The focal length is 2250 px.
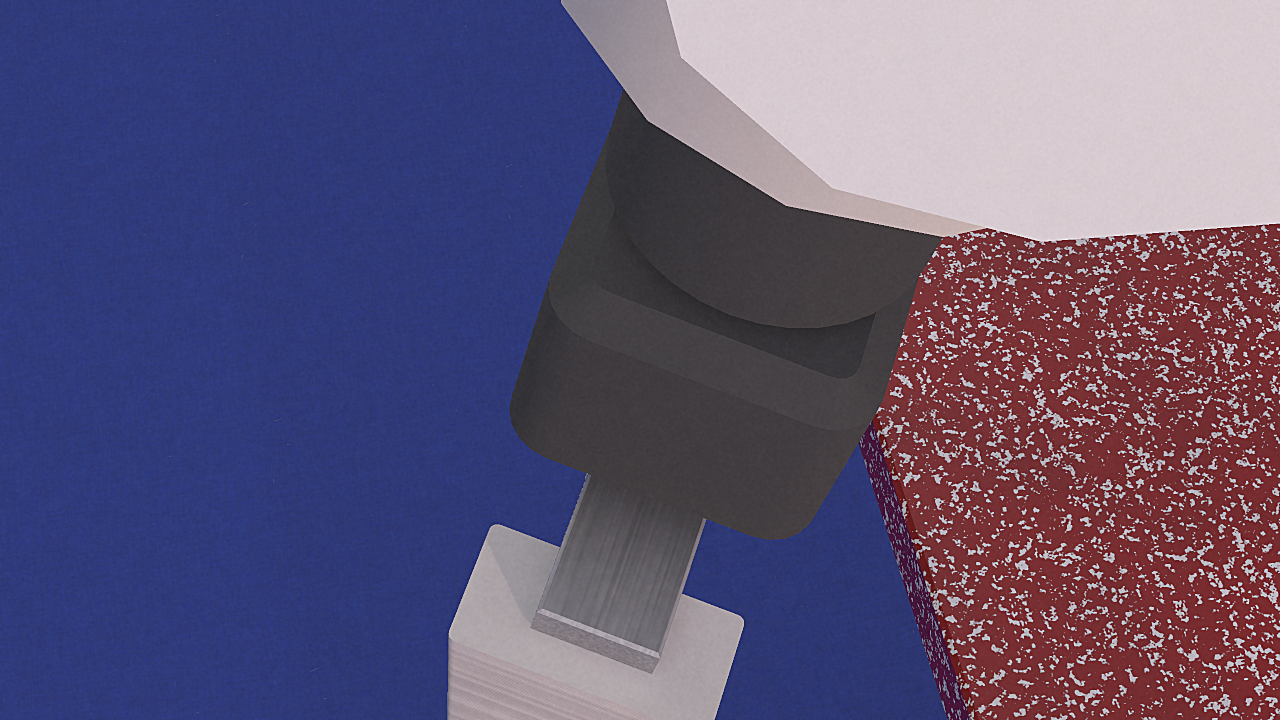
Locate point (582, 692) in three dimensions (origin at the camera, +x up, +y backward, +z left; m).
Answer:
(-0.043, -0.291, 0.007)

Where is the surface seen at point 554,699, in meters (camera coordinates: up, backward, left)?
(-0.045, -0.296, 0.011)

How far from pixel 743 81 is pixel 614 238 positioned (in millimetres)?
103

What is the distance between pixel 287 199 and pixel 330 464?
255 mm

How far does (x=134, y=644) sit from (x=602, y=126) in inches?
22.65

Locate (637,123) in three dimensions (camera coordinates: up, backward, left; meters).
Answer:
(0.027, -0.260, 0.000)

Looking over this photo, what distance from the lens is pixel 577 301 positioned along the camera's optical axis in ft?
0.886

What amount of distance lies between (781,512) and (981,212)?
10.7 cm

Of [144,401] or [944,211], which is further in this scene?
[144,401]

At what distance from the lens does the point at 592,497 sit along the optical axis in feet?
0.979

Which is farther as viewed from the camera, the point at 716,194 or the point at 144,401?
the point at 144,401

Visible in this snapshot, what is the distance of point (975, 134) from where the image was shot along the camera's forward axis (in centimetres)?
17.9

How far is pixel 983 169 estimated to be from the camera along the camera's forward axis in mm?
183

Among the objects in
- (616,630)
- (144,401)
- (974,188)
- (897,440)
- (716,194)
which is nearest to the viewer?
(974,188)

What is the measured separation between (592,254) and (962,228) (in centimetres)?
6.0

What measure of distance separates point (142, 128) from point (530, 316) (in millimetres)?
368

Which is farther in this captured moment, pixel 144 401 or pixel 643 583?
pixel 144 401

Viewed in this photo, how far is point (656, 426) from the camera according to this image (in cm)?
28.1

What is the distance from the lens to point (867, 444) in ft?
2.585

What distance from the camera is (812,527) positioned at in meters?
1.612

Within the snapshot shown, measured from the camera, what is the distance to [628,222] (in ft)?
0.882

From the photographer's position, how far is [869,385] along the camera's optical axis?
0.272 metres

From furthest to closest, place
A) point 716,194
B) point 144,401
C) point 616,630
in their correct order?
1. point 144,401
2. point 616,630
3. point 716,194
